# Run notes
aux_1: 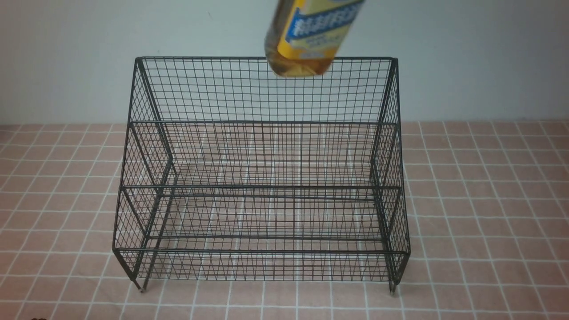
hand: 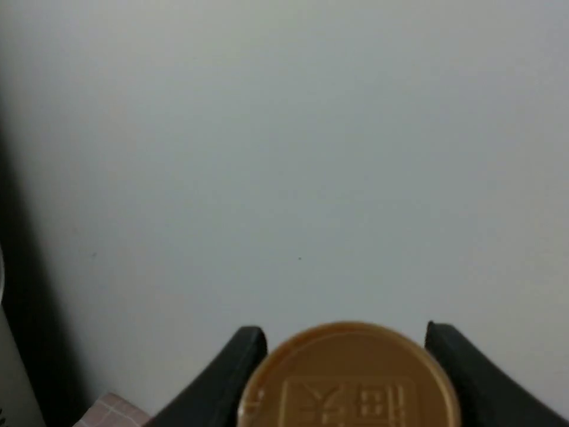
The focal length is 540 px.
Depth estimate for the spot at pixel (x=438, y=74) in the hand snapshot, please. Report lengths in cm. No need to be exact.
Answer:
30
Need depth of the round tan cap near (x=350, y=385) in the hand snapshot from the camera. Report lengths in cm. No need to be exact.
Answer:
9
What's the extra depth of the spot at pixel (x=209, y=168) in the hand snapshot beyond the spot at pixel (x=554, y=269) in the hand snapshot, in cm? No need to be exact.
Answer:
18
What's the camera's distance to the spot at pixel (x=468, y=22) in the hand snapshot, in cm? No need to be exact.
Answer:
28
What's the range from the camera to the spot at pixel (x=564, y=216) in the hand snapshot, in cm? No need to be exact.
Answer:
29
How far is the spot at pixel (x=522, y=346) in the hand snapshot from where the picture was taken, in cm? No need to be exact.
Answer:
34
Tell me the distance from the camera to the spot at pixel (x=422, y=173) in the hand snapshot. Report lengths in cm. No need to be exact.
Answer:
34
